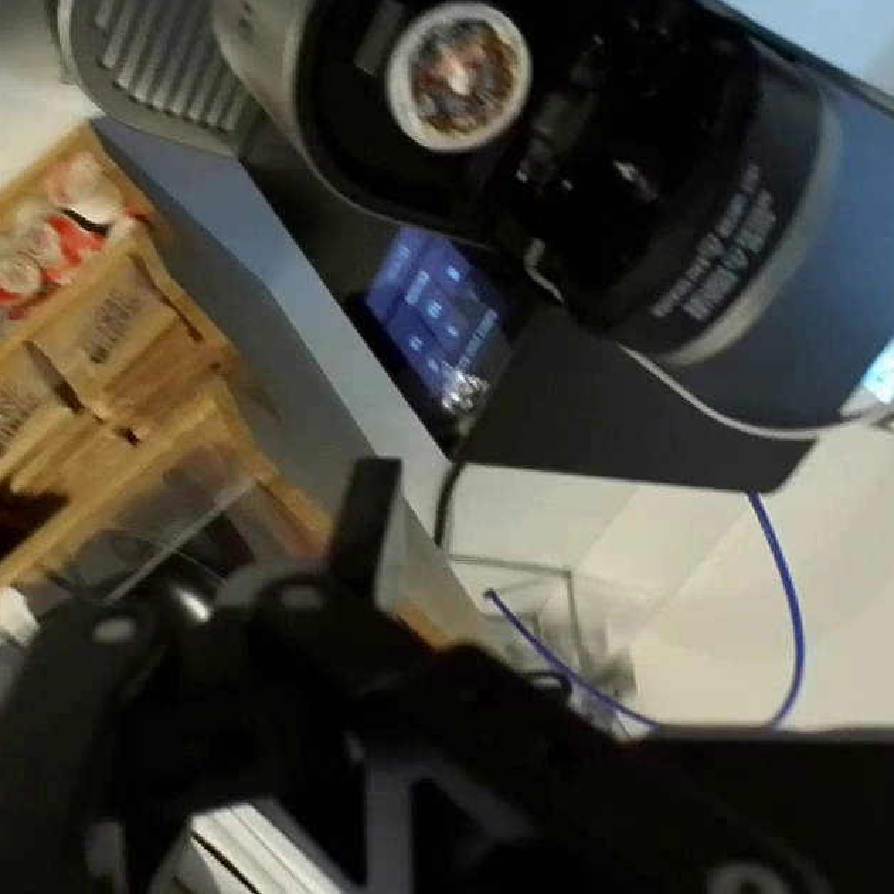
need width of the pod near <458, 75>
I need it in centimeters. Use a full sentence.
For the pod near <458, 75>, the width is 5.1 cm.
camera to the pod near <458, 75> distance pls
I need it in centimeters. Use a full sentence.
The estimated depth of the pod near <458, 75> from the camera is 34.6 cm.
